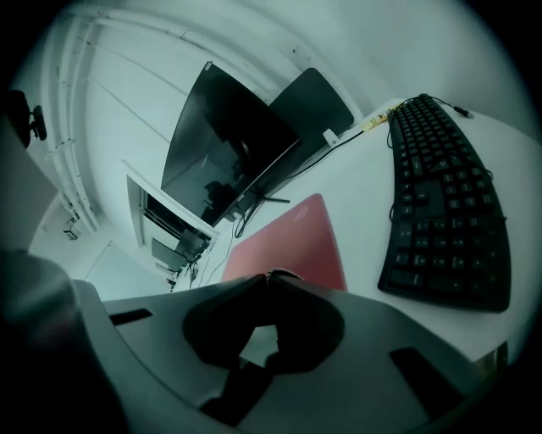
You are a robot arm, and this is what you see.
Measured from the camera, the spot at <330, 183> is 307 mm away.
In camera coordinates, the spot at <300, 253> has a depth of 248 mm.
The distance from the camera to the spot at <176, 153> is 413 mm.
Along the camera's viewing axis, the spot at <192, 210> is 629 mm out.
